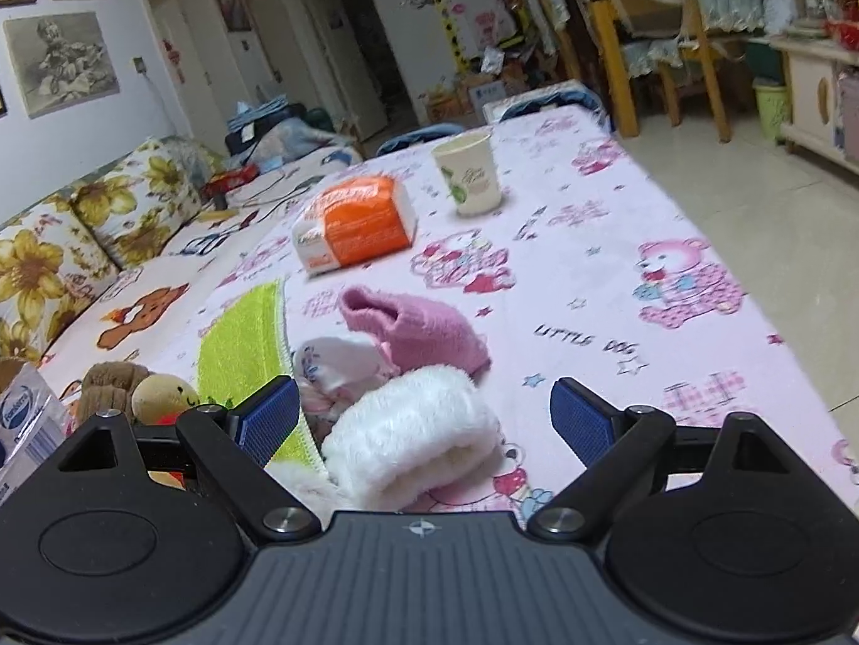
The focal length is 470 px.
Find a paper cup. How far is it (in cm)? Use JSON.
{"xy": [464, 161], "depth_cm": 45.7}
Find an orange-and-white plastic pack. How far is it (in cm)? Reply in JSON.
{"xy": [359, 220], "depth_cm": 46.0}
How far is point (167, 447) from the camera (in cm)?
8.0
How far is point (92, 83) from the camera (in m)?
1.45
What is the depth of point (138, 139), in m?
1.72
